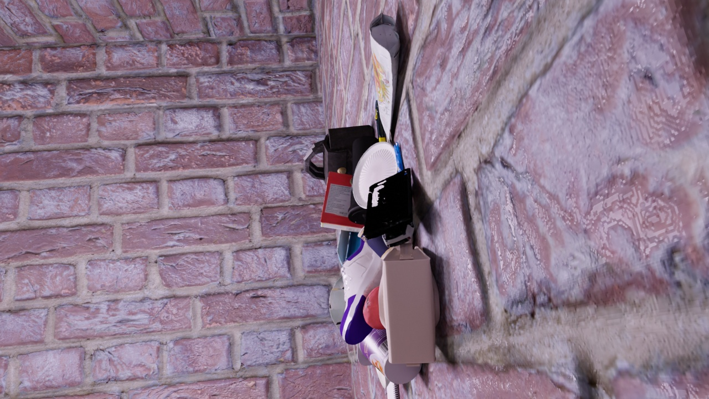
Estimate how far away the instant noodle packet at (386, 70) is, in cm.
107.1
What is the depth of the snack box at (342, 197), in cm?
130.6
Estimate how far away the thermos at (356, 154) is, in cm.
125.7
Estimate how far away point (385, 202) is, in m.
0.90
